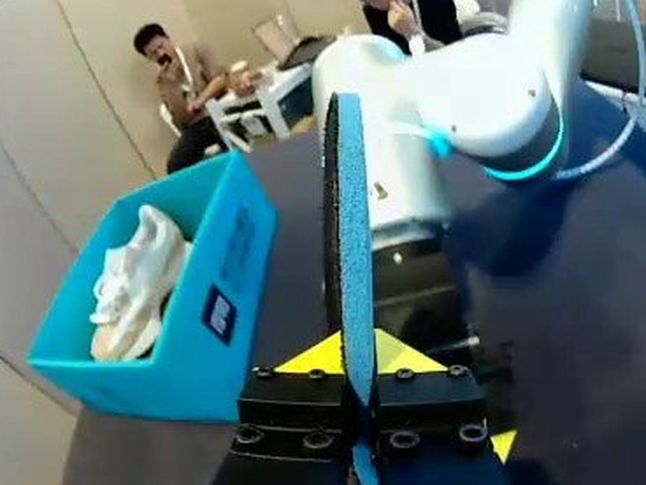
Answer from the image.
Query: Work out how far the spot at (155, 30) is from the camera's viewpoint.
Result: 1.73 metres
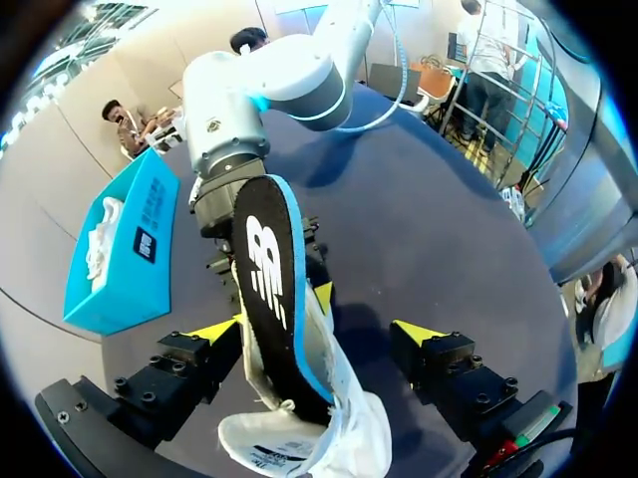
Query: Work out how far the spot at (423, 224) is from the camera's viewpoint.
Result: 0.29 metres
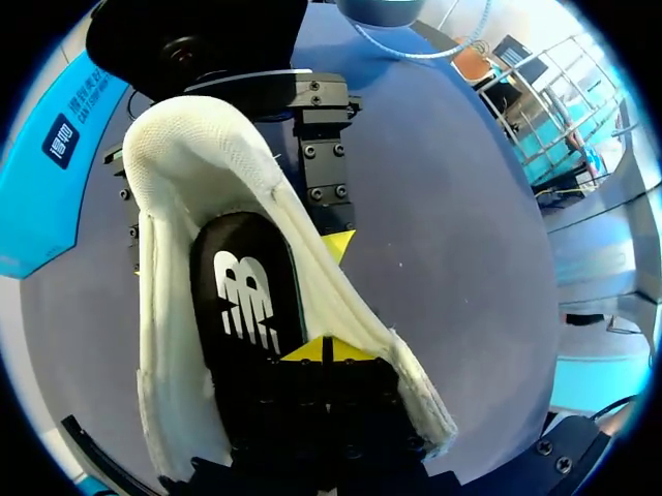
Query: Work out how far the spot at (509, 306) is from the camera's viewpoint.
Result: 0.18 metres
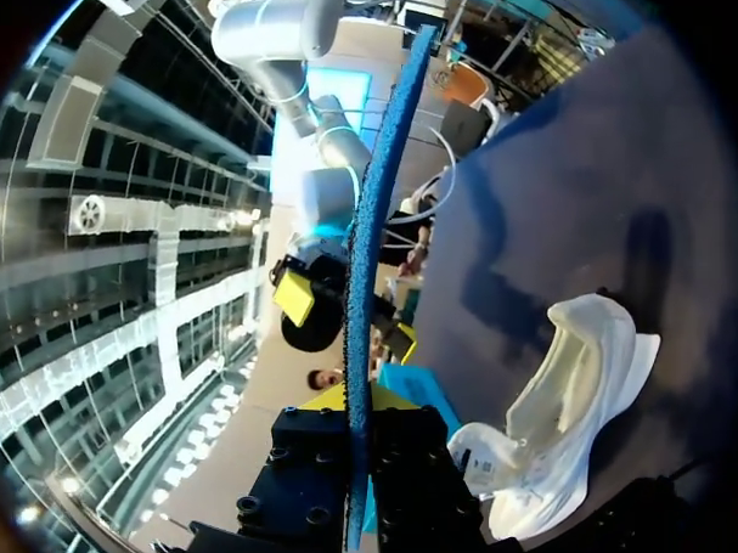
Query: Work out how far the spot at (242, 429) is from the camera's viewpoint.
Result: 1.73 metres
